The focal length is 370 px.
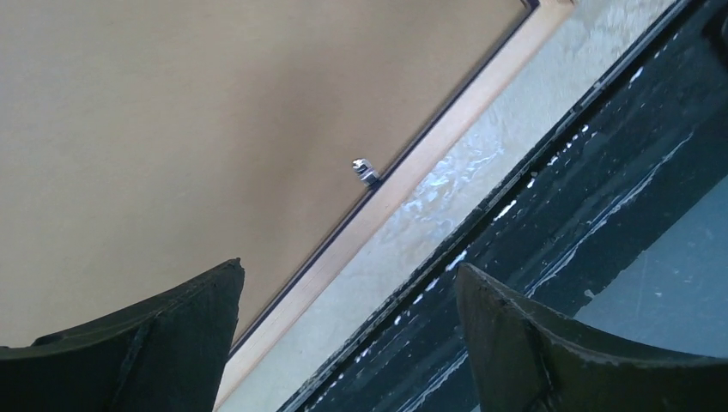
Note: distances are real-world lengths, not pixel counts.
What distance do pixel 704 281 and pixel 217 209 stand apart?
36.4 cm

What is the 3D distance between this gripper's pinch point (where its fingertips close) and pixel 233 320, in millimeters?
47

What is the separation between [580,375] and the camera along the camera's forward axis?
0.063 metres

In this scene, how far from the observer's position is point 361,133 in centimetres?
19.9

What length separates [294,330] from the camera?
9.25 inches

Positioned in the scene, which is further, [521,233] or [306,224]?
[521,233]

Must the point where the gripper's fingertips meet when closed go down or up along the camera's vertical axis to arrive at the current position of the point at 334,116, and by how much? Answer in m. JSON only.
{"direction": "up", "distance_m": 0.073}

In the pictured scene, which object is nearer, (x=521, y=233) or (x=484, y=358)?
(x=484, y=358)

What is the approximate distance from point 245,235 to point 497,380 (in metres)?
0.152

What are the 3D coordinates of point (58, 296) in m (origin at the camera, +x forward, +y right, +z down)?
(0.198, -0.169, 0.047)

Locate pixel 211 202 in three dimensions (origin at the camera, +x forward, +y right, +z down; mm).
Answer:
(196, -84, -3)

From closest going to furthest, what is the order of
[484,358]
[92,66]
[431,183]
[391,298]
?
[484,358], [92,66], [431,183], [391,298]

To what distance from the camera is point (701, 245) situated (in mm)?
276

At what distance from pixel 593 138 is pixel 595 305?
0.129m

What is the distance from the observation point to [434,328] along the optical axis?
25.9cm

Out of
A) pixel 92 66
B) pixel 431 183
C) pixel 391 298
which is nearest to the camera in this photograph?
pixel 92 66

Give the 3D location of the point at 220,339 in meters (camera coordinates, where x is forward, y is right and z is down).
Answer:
(0.122, -0.050, 0.043)

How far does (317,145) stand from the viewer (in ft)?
0.649

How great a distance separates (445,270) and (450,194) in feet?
0.180

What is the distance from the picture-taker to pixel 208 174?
0.190 m

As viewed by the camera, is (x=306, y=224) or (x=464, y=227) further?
(x=464, y=227)

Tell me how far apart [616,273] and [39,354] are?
0.318m

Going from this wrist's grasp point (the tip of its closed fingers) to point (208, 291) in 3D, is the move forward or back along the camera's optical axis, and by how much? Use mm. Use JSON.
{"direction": "back", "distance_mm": 36}

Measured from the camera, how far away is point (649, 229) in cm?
26.1

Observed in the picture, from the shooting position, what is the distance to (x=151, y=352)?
8.2 centimetres

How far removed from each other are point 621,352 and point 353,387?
0.230m

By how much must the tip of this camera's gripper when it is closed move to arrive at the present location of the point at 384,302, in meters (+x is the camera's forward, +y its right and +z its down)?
(0.093, 0.017, 0.037)
